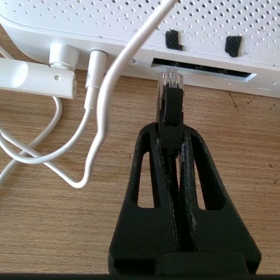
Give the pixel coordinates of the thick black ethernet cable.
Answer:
(170, 112)

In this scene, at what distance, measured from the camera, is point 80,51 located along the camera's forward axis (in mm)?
135

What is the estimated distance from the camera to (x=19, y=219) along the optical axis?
142mm

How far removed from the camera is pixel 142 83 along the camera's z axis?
16.2 centimetres

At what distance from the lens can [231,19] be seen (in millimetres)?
132

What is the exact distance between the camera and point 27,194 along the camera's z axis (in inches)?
5.71

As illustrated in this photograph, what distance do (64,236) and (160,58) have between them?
0.115 metres

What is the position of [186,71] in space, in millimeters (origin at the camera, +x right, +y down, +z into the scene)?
(28, -41, 150)

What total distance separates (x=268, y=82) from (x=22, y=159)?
0.144m

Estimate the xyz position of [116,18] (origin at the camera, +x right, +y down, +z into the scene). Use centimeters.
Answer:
(-1.1, -6.0, 12.6)

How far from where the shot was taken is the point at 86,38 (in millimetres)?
124

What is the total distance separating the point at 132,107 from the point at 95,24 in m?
0.052

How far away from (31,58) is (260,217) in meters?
0.173

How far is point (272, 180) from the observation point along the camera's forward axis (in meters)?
0.161

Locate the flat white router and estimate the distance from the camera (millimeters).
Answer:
(193, 27), 129 millimeters

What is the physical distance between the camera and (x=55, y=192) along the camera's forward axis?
0.481 feet
